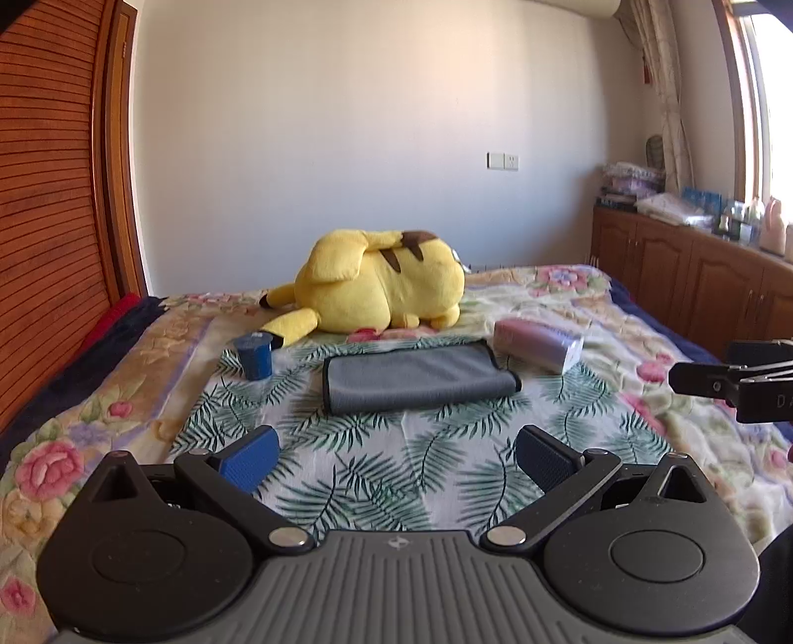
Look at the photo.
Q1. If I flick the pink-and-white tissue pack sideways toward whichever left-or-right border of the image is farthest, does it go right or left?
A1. left

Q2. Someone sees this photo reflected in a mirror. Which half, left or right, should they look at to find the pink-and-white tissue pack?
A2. left

